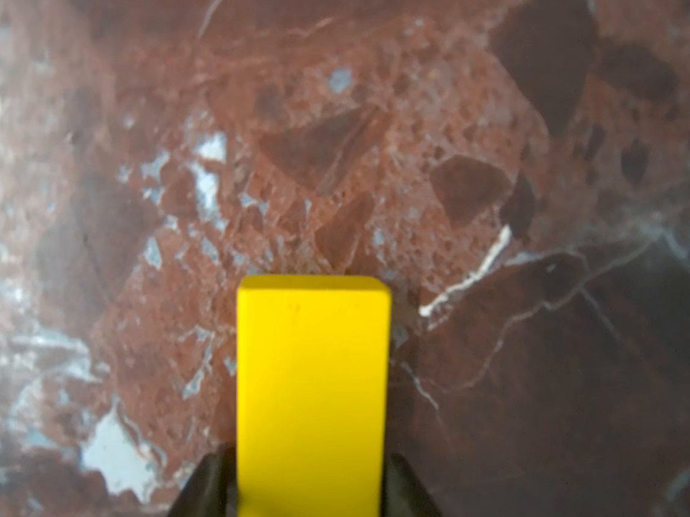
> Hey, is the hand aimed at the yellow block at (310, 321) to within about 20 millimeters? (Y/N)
N.
